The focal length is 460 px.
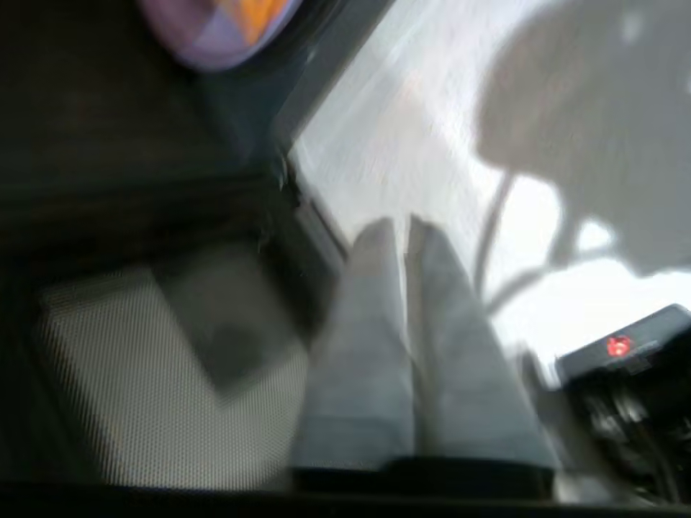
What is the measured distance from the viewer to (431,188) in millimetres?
324

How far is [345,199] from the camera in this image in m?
0.374

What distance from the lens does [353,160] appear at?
1.179ft

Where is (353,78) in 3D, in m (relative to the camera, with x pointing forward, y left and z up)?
(0.338, -0.006, 0.132)

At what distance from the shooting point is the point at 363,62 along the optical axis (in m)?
0.328

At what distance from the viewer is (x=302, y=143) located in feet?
1.264

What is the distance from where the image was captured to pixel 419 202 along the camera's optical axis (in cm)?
33.4

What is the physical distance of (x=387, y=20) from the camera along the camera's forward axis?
0.305 m

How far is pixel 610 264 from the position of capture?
0.263m

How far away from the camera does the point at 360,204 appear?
366 millimetres
